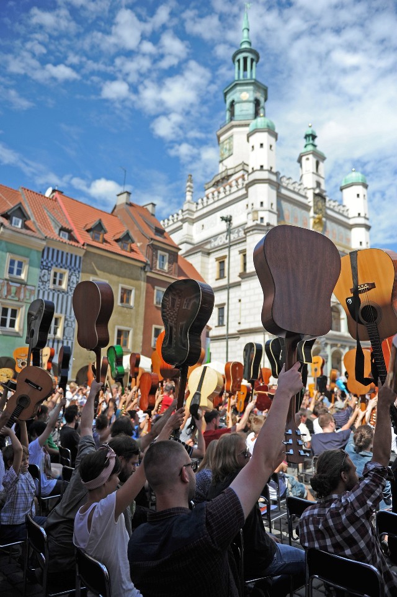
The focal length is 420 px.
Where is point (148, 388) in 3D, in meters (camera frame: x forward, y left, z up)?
(8.23, 0.98, -1.77)

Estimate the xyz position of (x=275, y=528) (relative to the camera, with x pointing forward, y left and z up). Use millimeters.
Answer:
(5977, -1089, -3268)

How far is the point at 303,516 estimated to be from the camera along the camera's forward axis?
3.03 meters

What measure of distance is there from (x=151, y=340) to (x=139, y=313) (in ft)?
6.87

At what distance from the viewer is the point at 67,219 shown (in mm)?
28109

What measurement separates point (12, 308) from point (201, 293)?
876 inches

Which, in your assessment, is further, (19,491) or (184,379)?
(19,491)

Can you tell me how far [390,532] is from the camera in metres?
3.29

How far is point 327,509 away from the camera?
288 centimetres

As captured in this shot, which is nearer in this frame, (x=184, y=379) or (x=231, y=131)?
(x=184, y=379)

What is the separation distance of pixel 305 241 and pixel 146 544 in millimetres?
1651

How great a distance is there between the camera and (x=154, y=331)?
29.9m

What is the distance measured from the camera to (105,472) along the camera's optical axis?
9.36 feet

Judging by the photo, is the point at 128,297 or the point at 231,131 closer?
the point at 128,297

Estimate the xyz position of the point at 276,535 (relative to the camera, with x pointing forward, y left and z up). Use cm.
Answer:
(544, -101, -307)

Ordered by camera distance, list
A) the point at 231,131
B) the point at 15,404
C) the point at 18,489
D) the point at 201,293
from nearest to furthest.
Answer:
the point at 201,293
the point at 18,489
the point at 15,404
the point at 231,131

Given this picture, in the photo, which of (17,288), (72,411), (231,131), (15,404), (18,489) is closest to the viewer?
(18,489)

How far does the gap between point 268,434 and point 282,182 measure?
132 ft

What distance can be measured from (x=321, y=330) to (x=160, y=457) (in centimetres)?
104

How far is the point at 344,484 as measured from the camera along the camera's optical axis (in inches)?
119

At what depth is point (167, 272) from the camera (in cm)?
3183

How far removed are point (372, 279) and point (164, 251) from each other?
96.6 feet

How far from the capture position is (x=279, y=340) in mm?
7645
